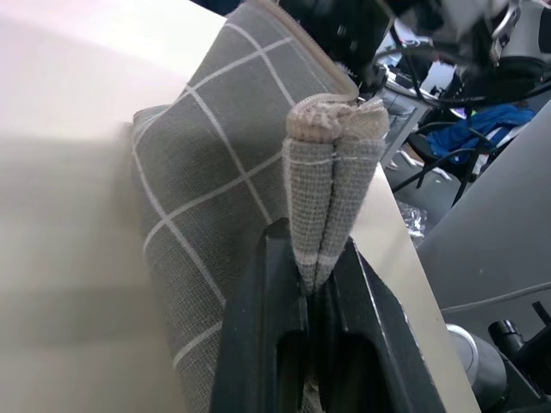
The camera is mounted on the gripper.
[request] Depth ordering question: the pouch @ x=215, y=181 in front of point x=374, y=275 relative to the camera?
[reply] No
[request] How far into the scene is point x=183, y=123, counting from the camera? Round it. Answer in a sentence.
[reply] The depth is 14 cm.
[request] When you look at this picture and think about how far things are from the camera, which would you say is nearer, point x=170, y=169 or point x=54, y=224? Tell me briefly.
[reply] Going with point x=170, y=169.
